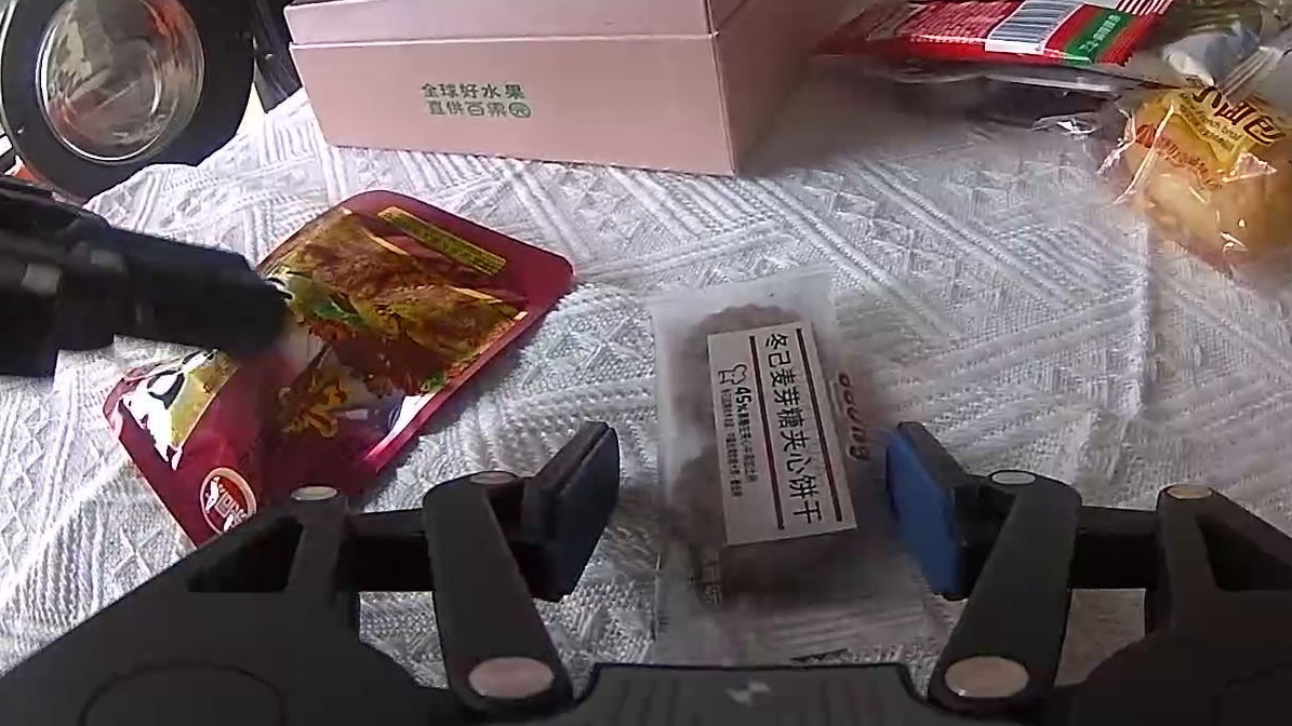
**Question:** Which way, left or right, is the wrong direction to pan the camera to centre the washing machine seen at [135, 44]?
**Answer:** right

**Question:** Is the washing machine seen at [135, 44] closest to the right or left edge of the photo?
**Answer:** left

